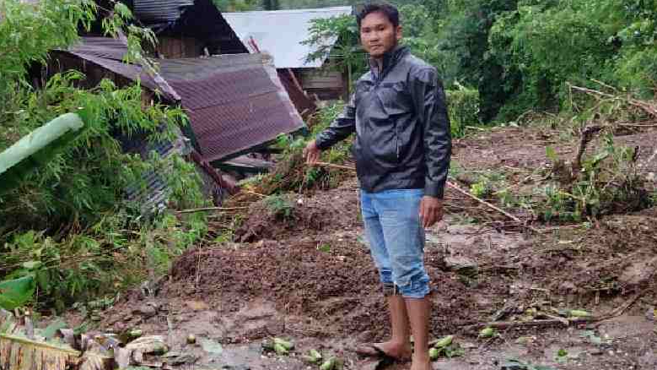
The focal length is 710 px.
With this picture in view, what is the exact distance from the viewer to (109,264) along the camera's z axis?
17.5 feet

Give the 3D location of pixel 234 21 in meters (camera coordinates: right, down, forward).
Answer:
(-3.39, -5.88, 25.36)

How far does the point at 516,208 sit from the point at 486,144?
4.49 metres

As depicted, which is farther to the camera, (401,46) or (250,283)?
(250,283)

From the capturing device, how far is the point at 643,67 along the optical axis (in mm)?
12963

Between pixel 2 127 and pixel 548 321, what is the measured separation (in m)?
4.21

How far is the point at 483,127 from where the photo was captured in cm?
1351

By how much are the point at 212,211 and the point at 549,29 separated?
12052 millimetres

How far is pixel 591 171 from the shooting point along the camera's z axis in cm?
633

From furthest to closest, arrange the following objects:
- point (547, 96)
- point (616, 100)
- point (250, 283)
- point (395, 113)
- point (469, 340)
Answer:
point (547, 96)
point (616, 100)
point (250, 283)
point (469, 340)
point (395, 113)

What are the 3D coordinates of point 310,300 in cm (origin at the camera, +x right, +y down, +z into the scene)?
(-12, 74, 456)

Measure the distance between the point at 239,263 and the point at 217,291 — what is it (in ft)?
1.25

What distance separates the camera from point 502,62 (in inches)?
826

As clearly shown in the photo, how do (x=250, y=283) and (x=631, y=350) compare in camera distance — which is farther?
(x=250, y=283)

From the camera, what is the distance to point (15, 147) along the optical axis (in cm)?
375

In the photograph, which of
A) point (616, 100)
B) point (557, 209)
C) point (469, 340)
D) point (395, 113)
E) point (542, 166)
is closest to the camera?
point (395, 113)

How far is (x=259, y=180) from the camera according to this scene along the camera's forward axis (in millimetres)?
8547

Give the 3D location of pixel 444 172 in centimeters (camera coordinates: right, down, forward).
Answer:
(52, -5, 329)

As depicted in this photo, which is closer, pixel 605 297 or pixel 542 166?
pixel 605 297

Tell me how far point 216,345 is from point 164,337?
1.15 feet

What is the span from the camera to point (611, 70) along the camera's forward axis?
16094 mm

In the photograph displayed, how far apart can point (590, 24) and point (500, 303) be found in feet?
44.3

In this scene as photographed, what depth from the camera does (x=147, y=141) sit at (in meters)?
6.66
